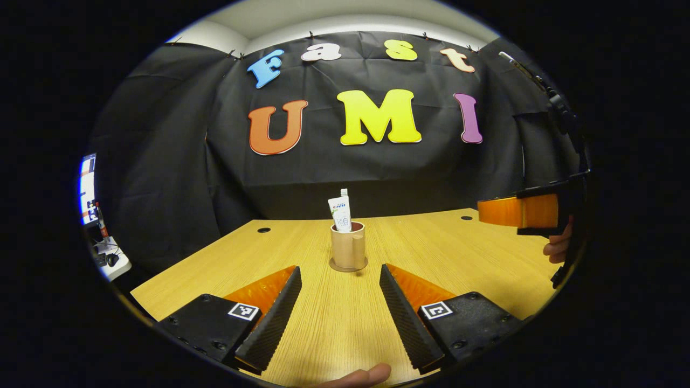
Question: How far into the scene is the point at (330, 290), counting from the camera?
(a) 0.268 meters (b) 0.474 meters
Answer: (a) 0.268 meters

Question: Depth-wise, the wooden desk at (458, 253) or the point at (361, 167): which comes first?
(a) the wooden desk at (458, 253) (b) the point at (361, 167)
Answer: (a) the wooden desk at (458, 253)

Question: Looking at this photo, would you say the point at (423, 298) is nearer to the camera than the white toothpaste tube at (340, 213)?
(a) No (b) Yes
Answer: (b) Yes

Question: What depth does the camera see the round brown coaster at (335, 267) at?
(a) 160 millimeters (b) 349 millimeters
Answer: (b) 349 millimeters

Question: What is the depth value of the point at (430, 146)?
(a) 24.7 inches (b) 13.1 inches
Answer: (a) 24.7 inches

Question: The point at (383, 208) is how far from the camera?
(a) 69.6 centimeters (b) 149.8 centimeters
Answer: (a) 69.6 centimeters

